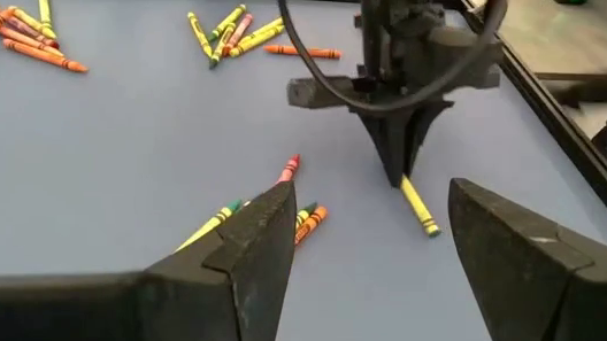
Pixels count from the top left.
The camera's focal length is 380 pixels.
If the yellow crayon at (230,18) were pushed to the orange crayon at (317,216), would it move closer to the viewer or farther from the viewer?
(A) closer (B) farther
A
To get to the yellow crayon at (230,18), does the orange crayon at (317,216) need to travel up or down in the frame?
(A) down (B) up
B
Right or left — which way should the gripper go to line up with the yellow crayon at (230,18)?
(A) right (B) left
B
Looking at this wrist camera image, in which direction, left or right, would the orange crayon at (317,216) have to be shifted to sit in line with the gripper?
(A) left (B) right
B
